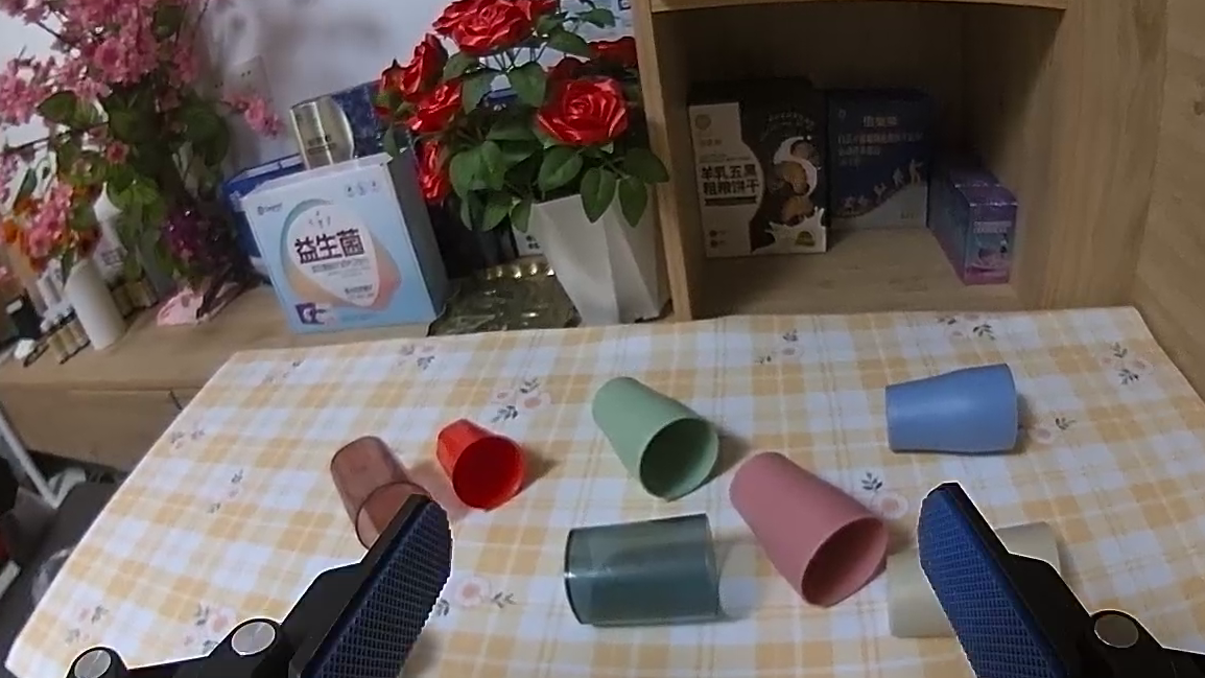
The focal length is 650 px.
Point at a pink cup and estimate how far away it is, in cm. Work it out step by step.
Location: (807, 518)
Edges: (769, 559), (839, 490)
Span in the image = √((839 − 769)² + (559 − 490)²) = 98 px
Real span ≈ 6.3 cm
Depth = focal length × real span ÷ span in the image = 650 × 6.3 ÷ 98 = 41.8 cm
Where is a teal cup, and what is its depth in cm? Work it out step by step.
Location: (686, 448)
Edges: (604, 384), (703, 482)
Span in the image = √((703 − 604)² + (482 − 384)²) = 139 px
Real span ≈ 11.6 cm
Depth = focal length × real span ÷ span in the image = 650 × 11.6 ÷ 139 = 54.2 cm
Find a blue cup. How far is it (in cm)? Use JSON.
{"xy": [959, 411], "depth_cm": 46.9}
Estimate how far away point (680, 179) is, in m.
0.691
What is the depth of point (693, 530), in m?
0.385
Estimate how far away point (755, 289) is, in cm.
81.5
